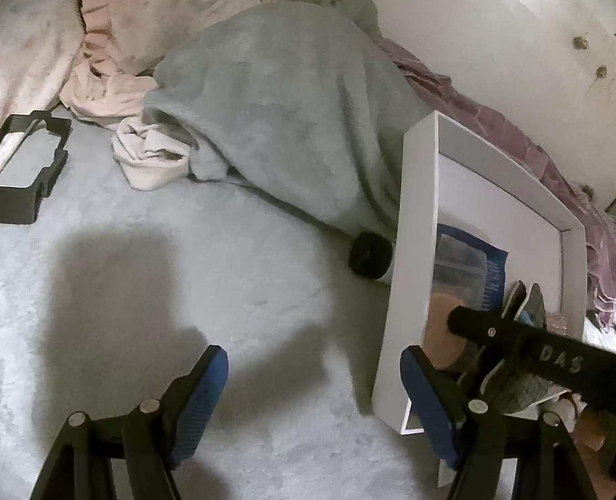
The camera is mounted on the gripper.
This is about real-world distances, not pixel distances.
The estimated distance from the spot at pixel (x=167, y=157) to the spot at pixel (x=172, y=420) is 20 centimetres.
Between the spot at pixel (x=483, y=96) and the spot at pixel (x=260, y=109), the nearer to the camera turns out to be the spot at pixel (x=260, y=109).
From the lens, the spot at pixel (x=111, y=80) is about 24 centimetres away.
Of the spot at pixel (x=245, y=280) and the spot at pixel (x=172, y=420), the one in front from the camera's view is the spot at pixel (x=172, y=420).
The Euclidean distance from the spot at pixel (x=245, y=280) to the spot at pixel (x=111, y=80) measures 32 centimetres.
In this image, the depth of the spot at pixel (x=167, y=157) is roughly 20 centimetres.
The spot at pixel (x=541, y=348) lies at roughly 7 centimetres from the camera.
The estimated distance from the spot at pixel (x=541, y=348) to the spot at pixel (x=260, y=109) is 21 centimetres.
